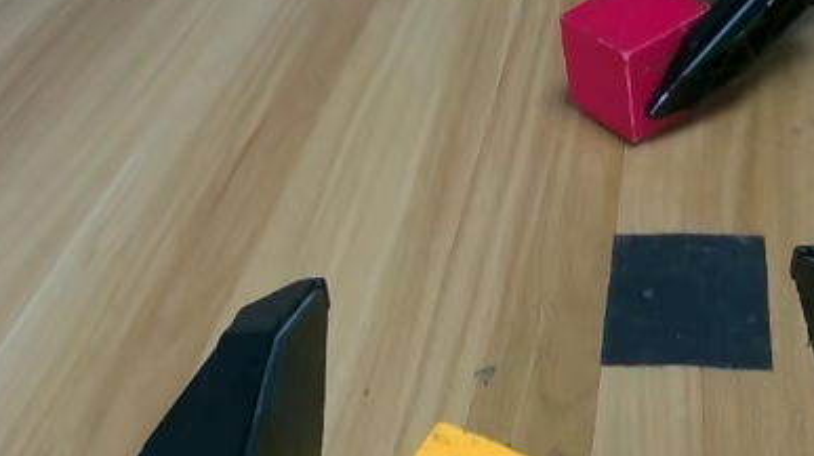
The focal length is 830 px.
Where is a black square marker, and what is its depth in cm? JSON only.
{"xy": [686, 305], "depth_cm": 26.1}
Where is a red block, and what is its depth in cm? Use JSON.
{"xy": [621, 38], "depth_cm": 29.5}
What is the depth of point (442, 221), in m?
0.312
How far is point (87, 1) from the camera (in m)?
0.516
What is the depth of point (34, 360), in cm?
30.2
